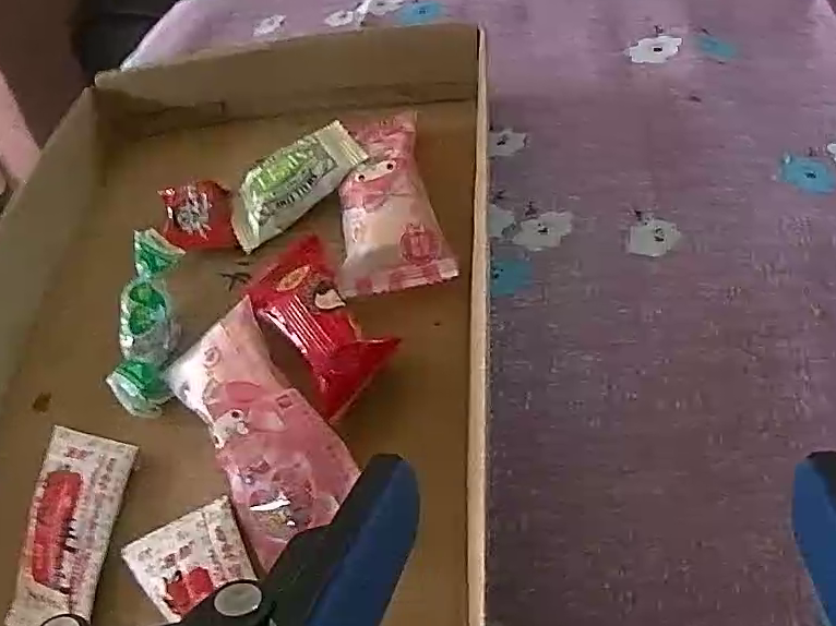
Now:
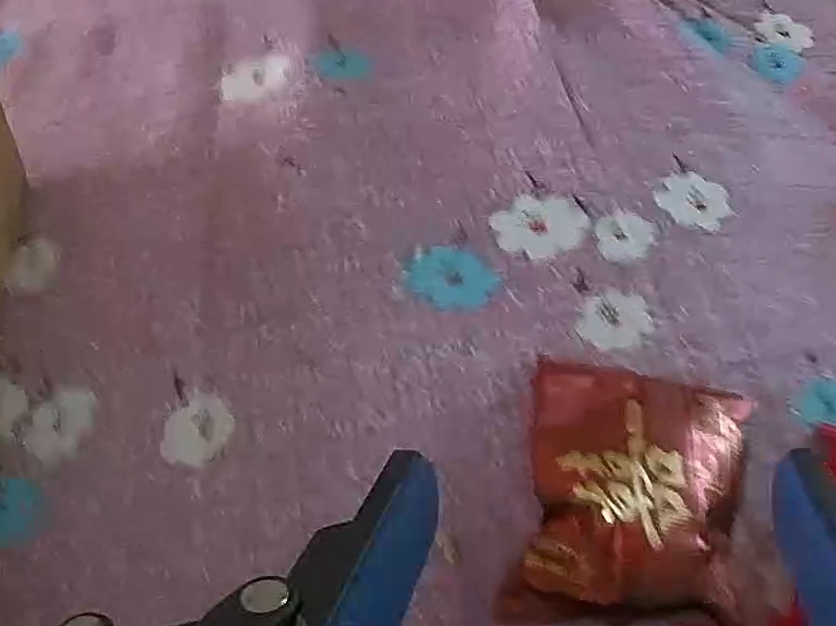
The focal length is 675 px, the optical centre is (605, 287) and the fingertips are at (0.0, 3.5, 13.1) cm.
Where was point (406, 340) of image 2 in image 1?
[785, 203]
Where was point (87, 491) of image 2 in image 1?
[570, 265]
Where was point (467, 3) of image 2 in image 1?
[792, 16]
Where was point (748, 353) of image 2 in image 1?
out of view
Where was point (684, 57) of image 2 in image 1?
out of view
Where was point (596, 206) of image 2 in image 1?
out of view
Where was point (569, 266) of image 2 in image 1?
out of view
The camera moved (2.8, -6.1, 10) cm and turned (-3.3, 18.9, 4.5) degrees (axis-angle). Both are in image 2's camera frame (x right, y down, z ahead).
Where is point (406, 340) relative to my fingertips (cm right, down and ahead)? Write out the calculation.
In image 1: (785, 203)
Lens distortion: small
Corrected for the turn = (785, 203) rotated by (3.3, -18.9, -4.5) degrees = (550, 161)
Disparity in y = 161 - 340 = -179 px
Pixels from centre = 161 - 287 = -126 px
Depth = (focal length × move down - pixels from centre × move ahead) / disparity = (675 × (-6.1) - (-126) × 10) / (-179) = (-4117.5 - (-1260)) / (-179) = -2857.5 / (-179) = 16.0 cm
Right of the camera ≈ -4.9 cm
Down from the camera ≈ 1.3 cm
Offset = (right, down, depth) - fingertips = (-4.9, 1.3, 16.0) - (0.0, 3.5, 13.1) = (-4.9, -2.2, 2.9) cm
Would the fingertips close on that exact spot? no
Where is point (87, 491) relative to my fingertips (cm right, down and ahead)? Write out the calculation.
In image 1: (570, 265)
Lens distortion: too large to triangulate
Depth ≈ 11.1 cm
Right of the camera ≈ -11.4 cm
Down from the camera ≈ 4.5 cm
Offset = (right, down, depth) - fingertips = (-11.4, 4.5, 11.1) - (0.0, 3.5, 13.1) = (-11.4, 1.0, -2.0) cm
Would the fingertips close on that exact spot? no
